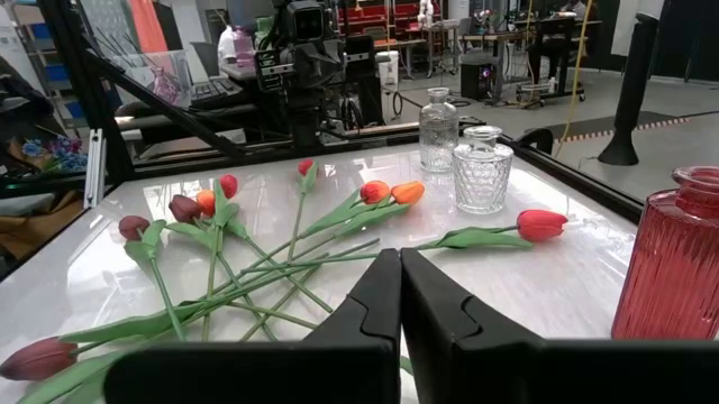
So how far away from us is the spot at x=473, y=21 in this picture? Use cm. 500.0 cm
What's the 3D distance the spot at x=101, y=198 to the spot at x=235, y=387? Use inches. 28.9 in
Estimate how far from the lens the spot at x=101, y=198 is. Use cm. 62.1 cm
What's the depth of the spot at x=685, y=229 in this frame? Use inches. 7.8 in
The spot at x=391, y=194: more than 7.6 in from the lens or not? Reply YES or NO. YES
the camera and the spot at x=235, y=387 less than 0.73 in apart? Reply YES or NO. NO
